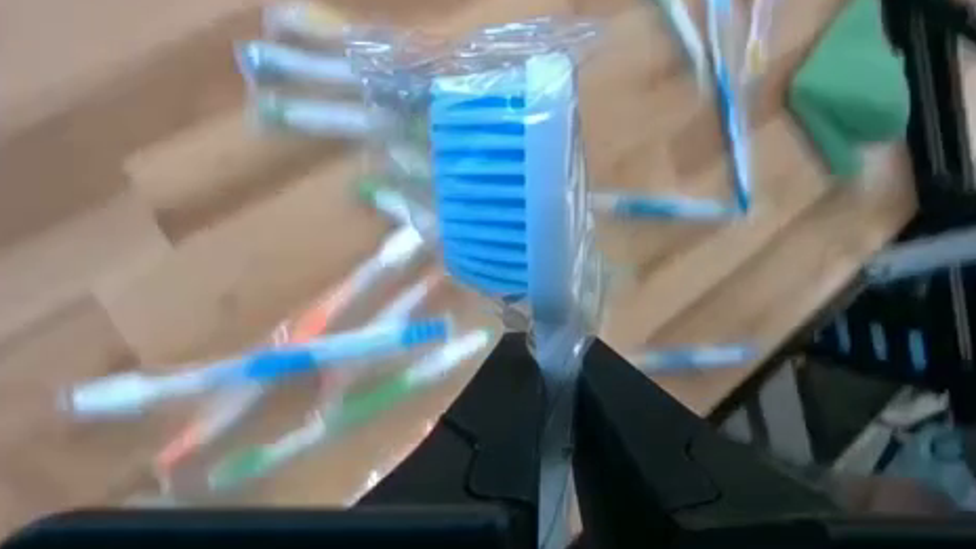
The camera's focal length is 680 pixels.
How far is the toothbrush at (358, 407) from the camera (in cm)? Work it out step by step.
Actual size ≈ 17.8 cm
Edge pixels: (208, 485), (490, 339)
Apparent size = √((490 − 208)² + (485 − 339)²) = 318 px
Depth = focal length × actual size ÷ apparent size = 680 × 17.8 ÷ 318 = 38.1 cm
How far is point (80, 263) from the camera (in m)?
0.31
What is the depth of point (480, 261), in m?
0.10
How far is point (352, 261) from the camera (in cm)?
37.6
